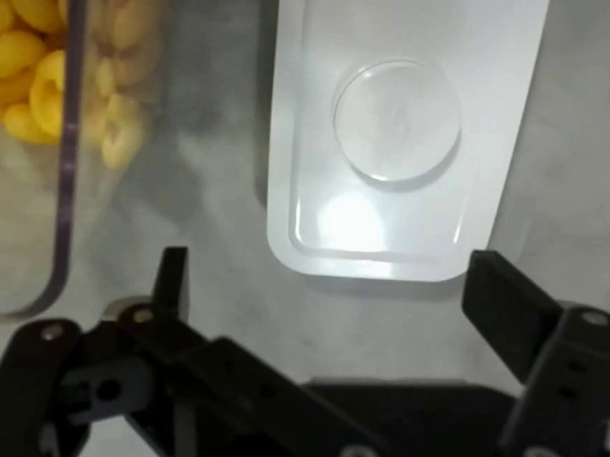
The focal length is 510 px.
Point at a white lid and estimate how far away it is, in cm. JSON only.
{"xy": [410, 31], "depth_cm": 23.6}
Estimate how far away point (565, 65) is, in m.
0.237
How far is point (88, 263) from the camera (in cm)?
30.6
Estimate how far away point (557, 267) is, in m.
0.283
